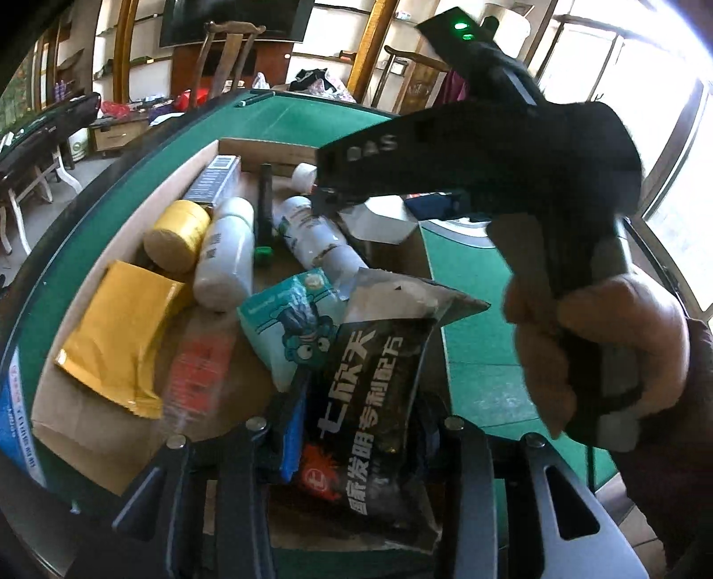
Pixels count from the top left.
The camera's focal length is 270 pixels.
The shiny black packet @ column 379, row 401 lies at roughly 8.8 cm from the camera.
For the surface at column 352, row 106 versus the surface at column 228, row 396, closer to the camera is the surface at column 228, row 396.
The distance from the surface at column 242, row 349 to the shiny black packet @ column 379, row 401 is 8.4 cm.
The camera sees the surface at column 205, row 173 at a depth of 19.1 cm.
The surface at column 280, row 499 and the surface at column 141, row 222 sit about 19.2 cm from each other.
